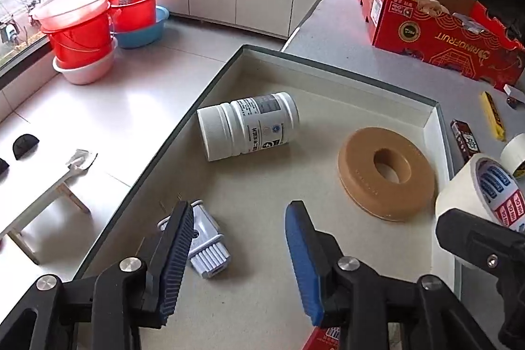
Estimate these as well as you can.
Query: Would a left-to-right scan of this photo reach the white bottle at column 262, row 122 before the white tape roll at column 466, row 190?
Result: Yes.
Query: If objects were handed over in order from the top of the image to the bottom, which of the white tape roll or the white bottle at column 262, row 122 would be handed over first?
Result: The white bottle.
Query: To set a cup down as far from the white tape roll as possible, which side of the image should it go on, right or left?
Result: Left.
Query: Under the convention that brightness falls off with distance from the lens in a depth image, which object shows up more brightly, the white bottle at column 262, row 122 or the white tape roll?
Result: The white tape roll.
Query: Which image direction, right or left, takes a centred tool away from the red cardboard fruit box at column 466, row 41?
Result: Left.
